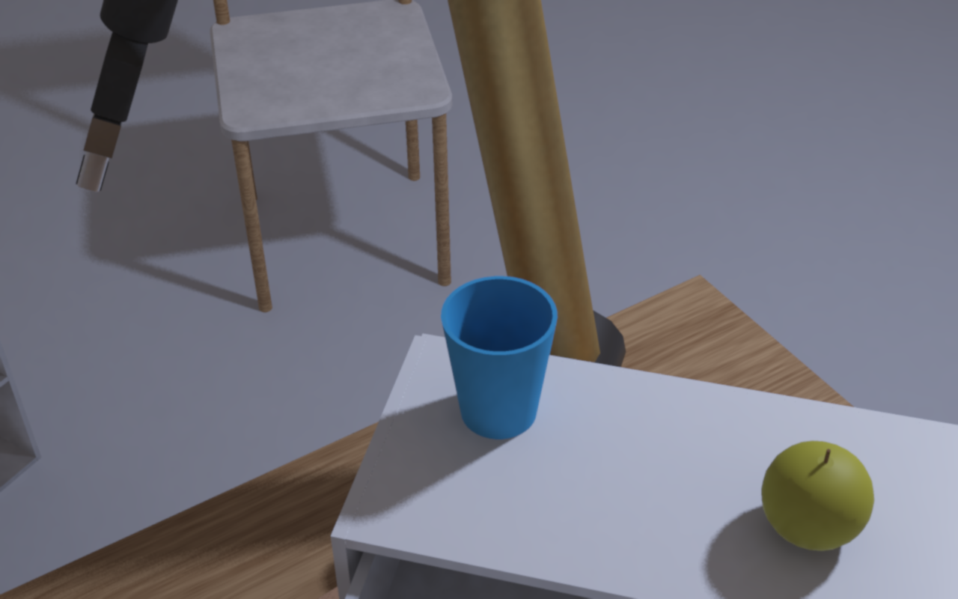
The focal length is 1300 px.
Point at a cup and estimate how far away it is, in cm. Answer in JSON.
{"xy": [498, 377], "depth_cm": 81.8}
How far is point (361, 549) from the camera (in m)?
0.812
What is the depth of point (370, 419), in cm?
248.3
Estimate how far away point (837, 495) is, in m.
0.760
